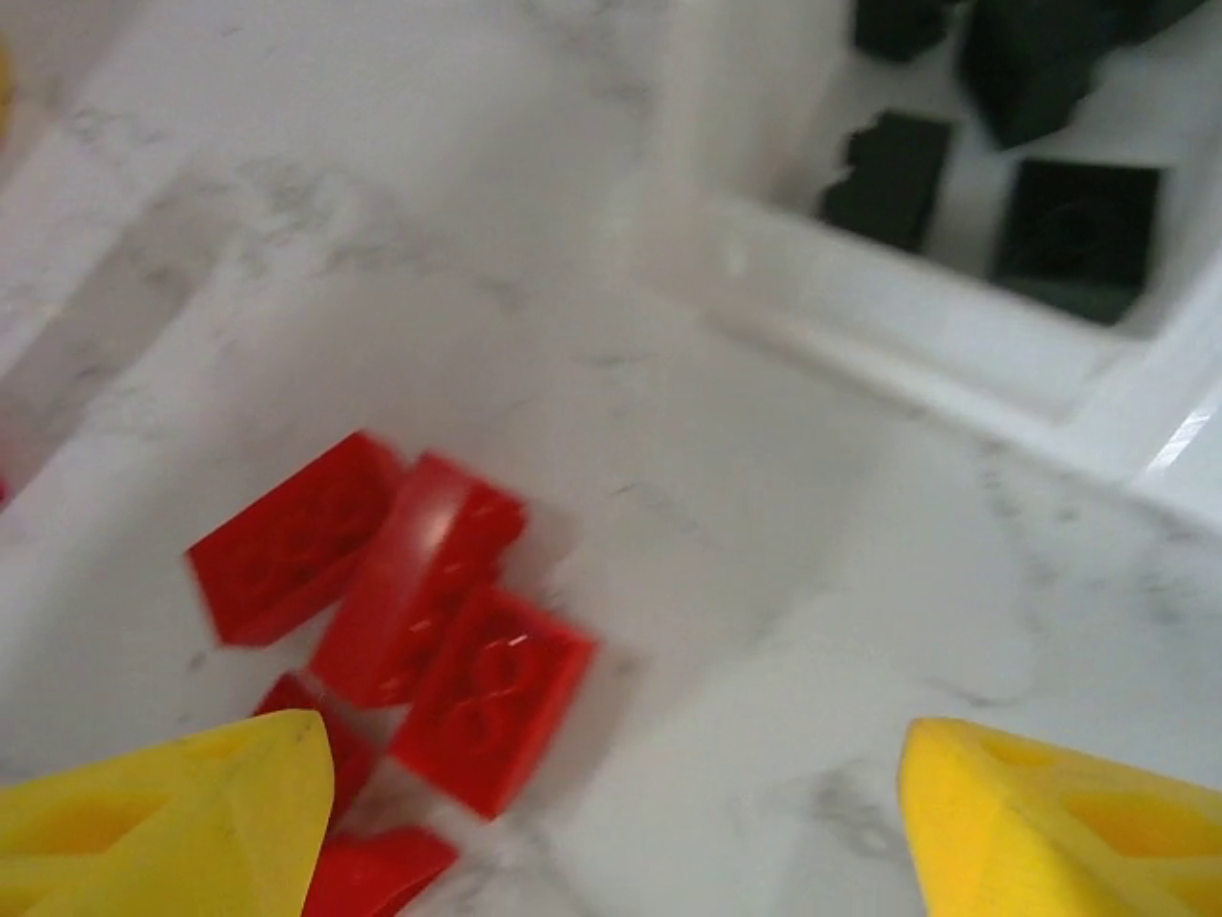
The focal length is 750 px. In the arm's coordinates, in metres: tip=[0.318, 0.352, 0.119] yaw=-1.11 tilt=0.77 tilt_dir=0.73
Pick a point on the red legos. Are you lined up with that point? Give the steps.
Red legos: at (409, 602)
Spot straight below the gripper: (719, 727)
Offset right in the picture ≈ -0.070 m
Offset up in the picture ≈ 0.029 m
Picture right, in the arm's axes = (cos(yaw), sin(yaw)) = (cos(-1.11), sin(-1.11)) = (0.445, -0.896)
Picture up, in the arm's axes = (-sin(yaw), cos(yaw)) = (0.896, 0.445)
Move = offset right * picture right + offset up * picture up = -0.070 * (0.445, -0.896) + 0.029 * (0.896, 0.445) = (-0.005, 0.076) m
Target = tip + move = (0.318, 0.352) + (-0.005, 0.076) = (0.313, 0.428) m
Distance to move = sqrt((-0.005)^2 + 0.076^2) = 0.076 m
Lined up (within 0.02 m)? 0.076 >= 0.02, so no
